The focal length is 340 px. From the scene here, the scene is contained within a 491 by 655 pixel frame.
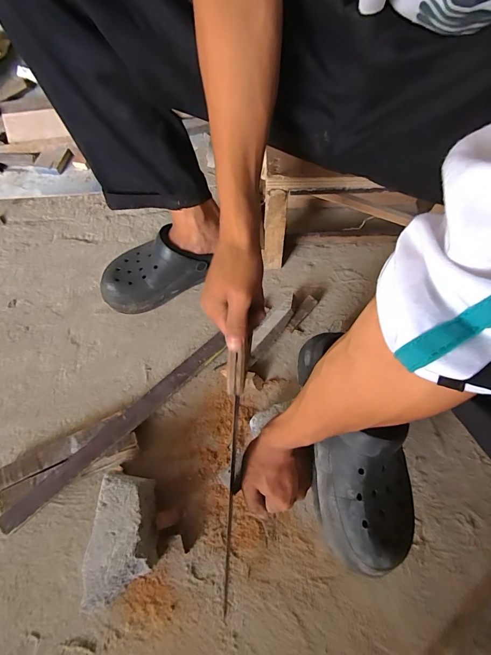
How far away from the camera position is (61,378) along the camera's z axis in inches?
22.91

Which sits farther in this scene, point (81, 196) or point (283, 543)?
point (81, 196)

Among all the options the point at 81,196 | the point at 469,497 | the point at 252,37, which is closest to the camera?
the point at 252,37

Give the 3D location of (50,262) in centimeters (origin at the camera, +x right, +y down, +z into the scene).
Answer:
(-38.8, -13.0, 67.7)

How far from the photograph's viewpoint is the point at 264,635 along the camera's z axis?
1.434ft

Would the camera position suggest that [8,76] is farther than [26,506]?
Yes

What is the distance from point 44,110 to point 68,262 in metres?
0.387

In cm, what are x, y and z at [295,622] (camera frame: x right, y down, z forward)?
(6.6, 38.5, 44.2)

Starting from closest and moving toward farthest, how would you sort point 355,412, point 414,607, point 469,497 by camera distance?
1. point 355,412
2. point 414,607
3. point 469,497

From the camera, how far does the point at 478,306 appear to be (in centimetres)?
13.8

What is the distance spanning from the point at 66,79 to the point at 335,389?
18.65 inches

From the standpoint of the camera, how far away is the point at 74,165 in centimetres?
77.0

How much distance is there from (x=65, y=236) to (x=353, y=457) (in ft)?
2.232

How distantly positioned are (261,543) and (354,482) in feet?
0.657

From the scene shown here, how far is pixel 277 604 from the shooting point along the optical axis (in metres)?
0.450

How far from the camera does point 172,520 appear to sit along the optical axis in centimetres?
48.2

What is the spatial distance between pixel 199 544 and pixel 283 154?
0.551m

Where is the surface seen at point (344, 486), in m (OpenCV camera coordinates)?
(0.107, 0.173, 0.368)

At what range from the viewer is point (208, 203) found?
0.553m

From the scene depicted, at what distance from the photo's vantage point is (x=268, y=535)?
48.1 centimetres

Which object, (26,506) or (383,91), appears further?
(26,506)

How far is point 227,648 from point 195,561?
0.340 feet

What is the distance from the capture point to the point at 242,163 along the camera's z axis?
33.1cm
